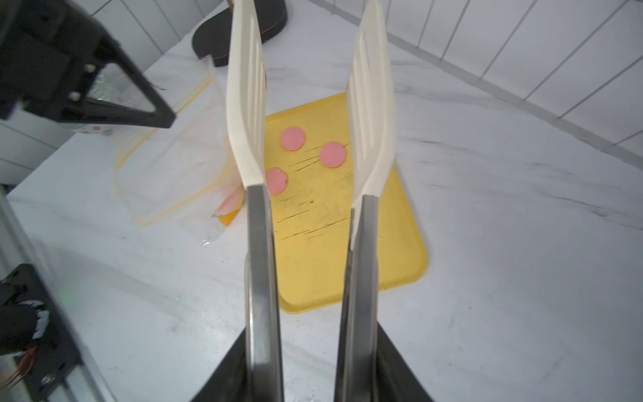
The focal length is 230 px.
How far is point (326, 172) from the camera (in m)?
0.365
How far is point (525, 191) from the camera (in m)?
0.326
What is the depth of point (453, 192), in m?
0.337
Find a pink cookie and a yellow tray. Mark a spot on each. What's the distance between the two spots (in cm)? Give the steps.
Pink cookie: pixel (333, 151), depth: about 37.3 cm
Yellow tray: pixel (311, 207), depth: about 35.0 cm
Offset across the image: about 9.3 cm
Depth offset = 37.3 - 35.0 = 2.3 cm
Distance = sqrt(offset across the image^2 + depth offset^2) = sqrt(9.3^2 + 2.3^2) = 9.6 cm
